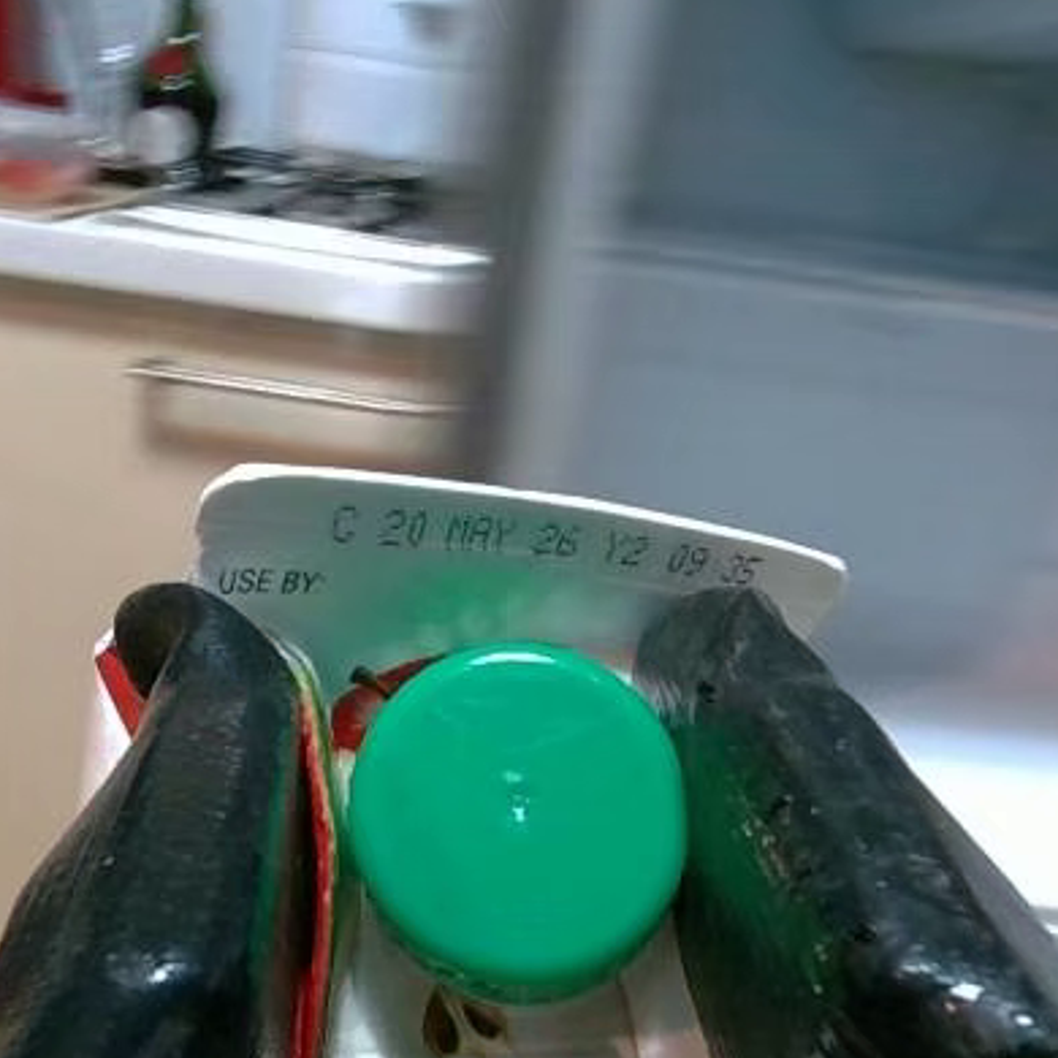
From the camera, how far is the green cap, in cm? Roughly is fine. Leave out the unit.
8
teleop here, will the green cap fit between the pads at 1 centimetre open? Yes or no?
No
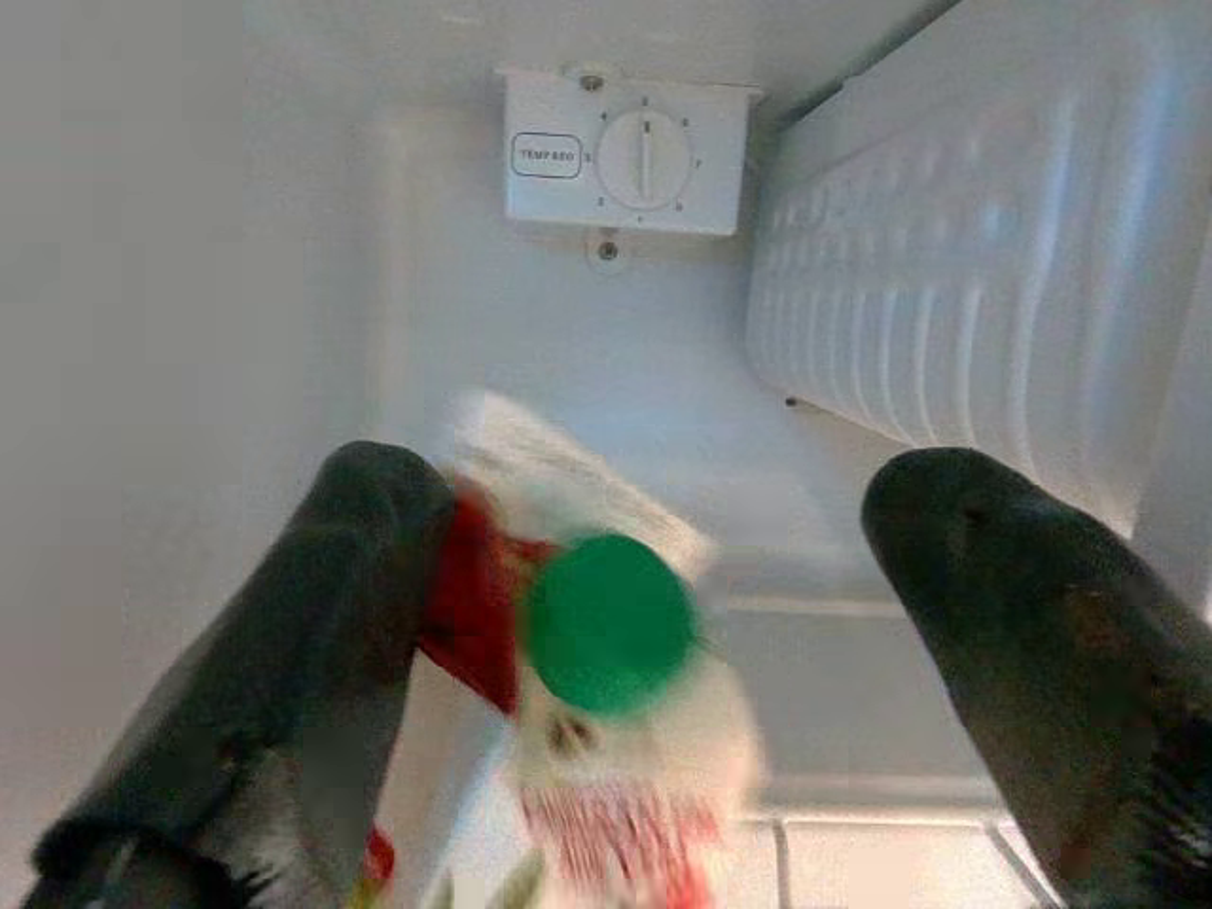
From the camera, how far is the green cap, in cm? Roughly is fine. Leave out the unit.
10
